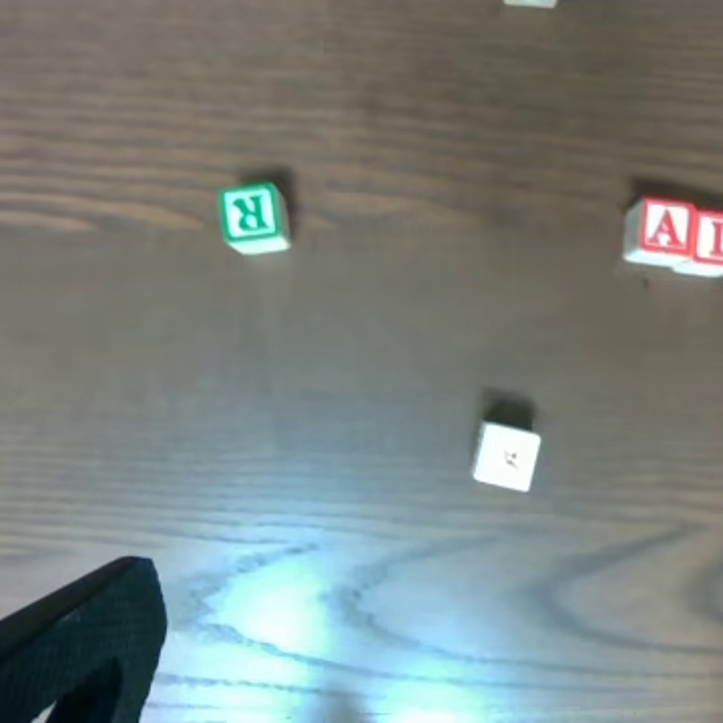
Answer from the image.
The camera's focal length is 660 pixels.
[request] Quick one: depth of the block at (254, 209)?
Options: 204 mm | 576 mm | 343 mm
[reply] 343 mm
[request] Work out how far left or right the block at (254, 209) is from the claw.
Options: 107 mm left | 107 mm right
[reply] 107 mm left
